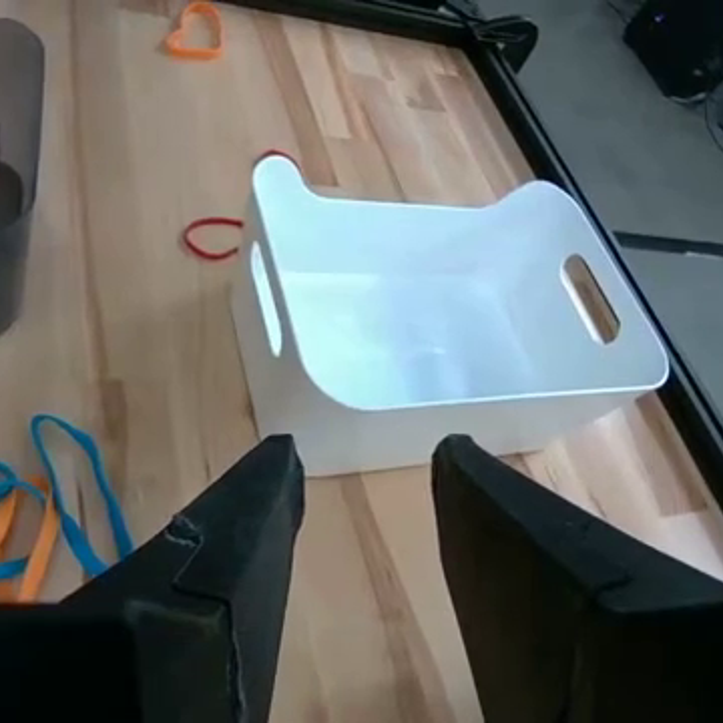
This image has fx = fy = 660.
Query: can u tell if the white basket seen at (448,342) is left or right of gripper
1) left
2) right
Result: 2)
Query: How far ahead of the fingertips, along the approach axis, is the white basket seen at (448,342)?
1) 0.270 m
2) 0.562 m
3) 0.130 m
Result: 1)
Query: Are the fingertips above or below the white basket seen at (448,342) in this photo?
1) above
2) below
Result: 2)
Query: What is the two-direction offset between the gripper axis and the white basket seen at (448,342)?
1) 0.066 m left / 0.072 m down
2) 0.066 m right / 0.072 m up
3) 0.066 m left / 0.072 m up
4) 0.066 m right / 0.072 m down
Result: 4)
